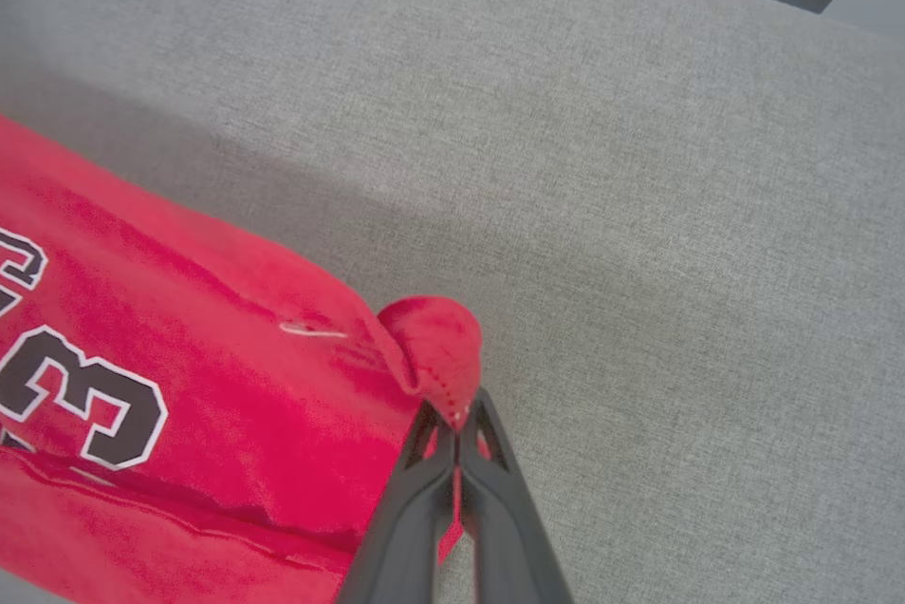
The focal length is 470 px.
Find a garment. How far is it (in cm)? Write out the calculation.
Position in the image: (134, 393)
Opposite edges: (8, 569), (167, 201)
Apparent size = √((167 − 8)² + (569 − 201)²) = 401 px
Actual size ≈ 16.4 cm
Depth = focal length × actual size ÷ apparent size = 470 × 16.4 ÷ 401 = 19.2 cm
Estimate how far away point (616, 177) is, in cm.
22.1
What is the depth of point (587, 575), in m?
0.20
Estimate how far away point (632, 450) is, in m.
0.20
